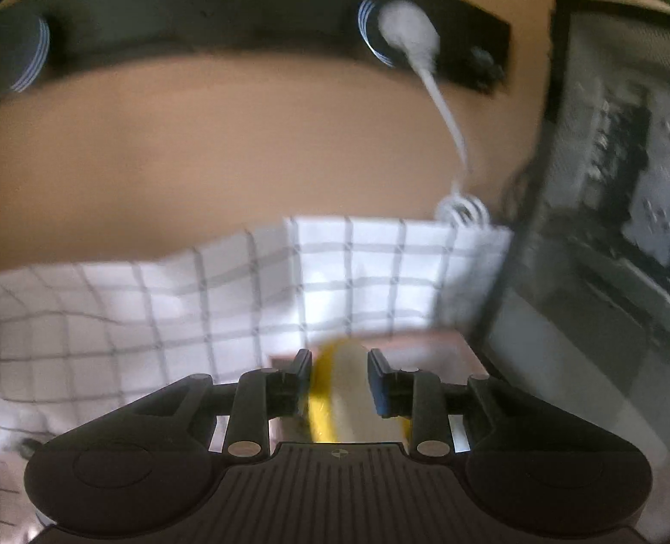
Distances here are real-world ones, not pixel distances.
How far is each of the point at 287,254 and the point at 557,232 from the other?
0.838 ft

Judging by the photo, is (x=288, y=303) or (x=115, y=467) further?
(x=288, y=303)

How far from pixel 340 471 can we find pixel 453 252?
0.258 m

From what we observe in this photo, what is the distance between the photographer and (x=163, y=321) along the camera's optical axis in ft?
0.762

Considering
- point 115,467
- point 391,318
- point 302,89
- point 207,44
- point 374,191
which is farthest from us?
point 391,318

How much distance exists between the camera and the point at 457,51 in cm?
20.6

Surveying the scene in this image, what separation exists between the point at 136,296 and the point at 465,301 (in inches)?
11.91

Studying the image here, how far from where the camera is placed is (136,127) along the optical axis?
0.576 ft

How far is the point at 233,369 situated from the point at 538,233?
0.319m

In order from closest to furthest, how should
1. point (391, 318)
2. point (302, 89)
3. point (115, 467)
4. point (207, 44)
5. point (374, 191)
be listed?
point (115, 467) → point (207, 44) → point (302, 89) → point (374, 191) → point (391, 318)

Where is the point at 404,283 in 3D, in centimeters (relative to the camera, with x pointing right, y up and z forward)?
(6.6, -1.1, 29.9)

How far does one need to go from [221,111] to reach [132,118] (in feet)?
0.217

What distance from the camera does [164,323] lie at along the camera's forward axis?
0.770 ft

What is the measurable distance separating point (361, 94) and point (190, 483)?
0.820 ft

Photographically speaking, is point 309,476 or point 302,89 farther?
point 302,89

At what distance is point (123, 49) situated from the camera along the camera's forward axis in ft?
0.438

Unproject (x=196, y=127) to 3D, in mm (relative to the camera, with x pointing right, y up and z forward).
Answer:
(-97, 102, 194)

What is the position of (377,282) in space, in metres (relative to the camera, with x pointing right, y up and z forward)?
(0.039, -0.009, 0.294)

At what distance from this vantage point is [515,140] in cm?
26.6

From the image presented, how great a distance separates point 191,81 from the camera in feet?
0.576

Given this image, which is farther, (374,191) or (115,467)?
(374,191)

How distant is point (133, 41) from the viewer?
13.2 centimetres

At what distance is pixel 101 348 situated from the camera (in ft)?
0.722
